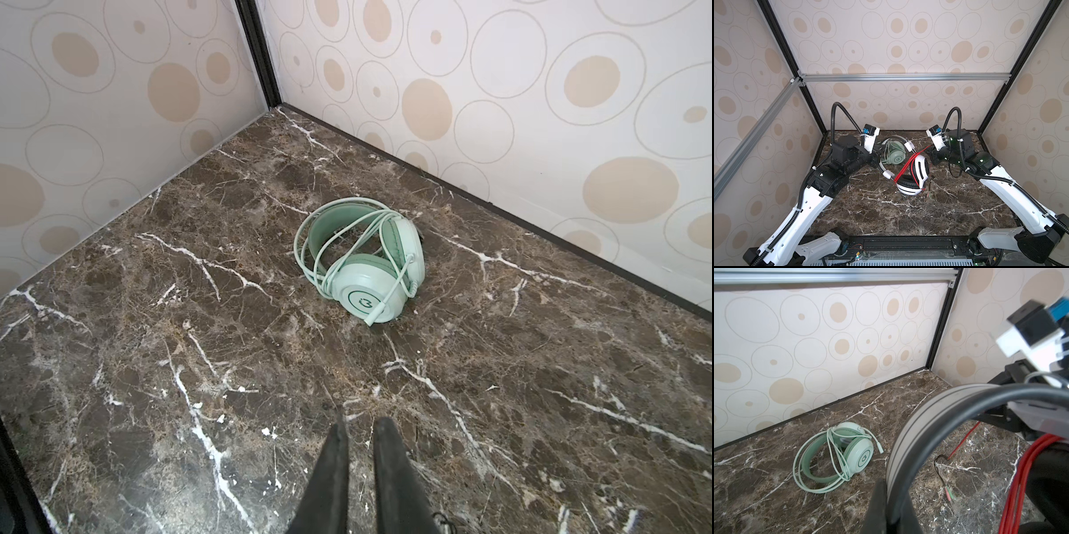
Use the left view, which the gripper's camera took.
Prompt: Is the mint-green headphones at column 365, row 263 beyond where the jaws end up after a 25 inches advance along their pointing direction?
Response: no

